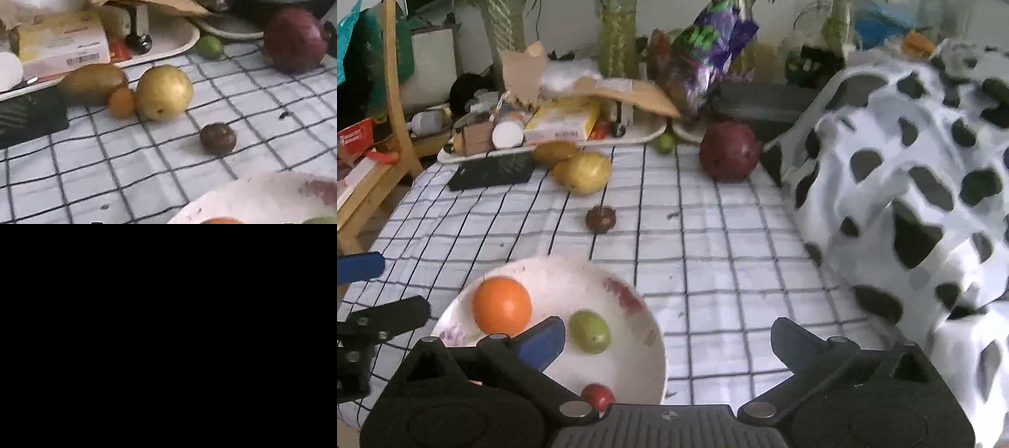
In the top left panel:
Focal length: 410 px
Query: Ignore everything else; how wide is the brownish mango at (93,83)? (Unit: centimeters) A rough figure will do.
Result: approximately 4 cm
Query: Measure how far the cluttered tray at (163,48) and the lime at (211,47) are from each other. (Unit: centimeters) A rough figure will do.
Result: approximately 6 cm
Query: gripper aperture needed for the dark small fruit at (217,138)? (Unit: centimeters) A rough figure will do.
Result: approximately 3 cm
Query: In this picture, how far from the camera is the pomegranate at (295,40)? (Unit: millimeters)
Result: approximately 442 mm
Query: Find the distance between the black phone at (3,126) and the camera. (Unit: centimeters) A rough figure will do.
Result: approximately 39 cm
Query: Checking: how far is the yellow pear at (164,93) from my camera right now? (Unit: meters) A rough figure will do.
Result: approximately 0.38 m
